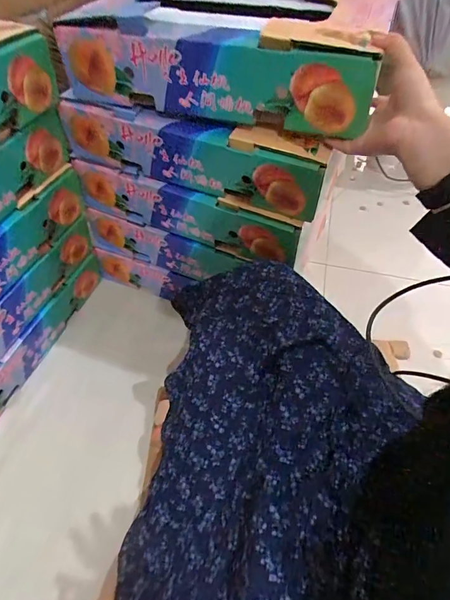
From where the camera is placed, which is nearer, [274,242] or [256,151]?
[256,151]

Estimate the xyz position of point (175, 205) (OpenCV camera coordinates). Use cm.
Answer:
(-7.7, -14.8, 60.8)

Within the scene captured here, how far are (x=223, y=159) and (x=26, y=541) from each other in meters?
0.61

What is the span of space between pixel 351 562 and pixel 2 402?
55.6cm

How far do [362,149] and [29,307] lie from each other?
0.55 meters

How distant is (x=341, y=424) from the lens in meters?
0.40

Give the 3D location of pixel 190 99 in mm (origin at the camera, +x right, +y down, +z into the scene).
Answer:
(-42, -252, 484)

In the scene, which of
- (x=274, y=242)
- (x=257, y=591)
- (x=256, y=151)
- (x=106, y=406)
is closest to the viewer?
(x=257, y=591)

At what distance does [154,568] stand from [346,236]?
81.4 centimetres

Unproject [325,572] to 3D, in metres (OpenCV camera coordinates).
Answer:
(0.085, 0.229, 0.333)

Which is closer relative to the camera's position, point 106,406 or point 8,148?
point 8,148

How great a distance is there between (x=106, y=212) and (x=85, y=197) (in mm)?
43

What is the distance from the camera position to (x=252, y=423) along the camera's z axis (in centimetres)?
44.7

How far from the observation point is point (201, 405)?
0.47 metres

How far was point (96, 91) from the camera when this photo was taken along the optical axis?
52.3cm

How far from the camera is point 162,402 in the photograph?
0.58 m

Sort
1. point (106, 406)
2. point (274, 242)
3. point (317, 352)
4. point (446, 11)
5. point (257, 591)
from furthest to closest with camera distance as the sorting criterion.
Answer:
point (446, 11)
point (106, 406)
point (274, 242)
point (317, 352)
point (257, 591)

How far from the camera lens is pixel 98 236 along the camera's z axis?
75.2cm

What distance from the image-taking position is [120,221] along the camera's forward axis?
69.9 centimetres

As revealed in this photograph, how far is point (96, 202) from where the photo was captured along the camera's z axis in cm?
68.4

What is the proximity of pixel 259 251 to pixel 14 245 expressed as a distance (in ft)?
1.16

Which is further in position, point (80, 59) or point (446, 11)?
point (446, 11)

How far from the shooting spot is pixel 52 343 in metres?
0.72
